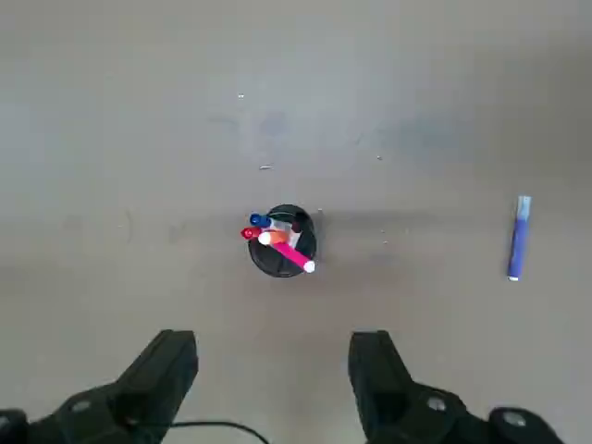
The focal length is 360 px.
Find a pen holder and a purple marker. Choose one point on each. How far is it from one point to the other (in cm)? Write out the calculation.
Pen holder: pixel (281, 242), depth ~ 46.6 cm
Purple marker: pixel (520, 239), depth ~ 55.1 cm
Gap across the image ~ 36.6 cm
Depth gap = 55.1 - 46.6 = 8.5 cm
Straight-line distance = sqrt(gap across the image**2 + depth gap**2) = sqrt(36.6**2 + 8.5**2) = 37.6 cm
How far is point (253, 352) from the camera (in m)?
0.606
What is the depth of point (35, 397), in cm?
64.0
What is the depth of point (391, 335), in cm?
59.1
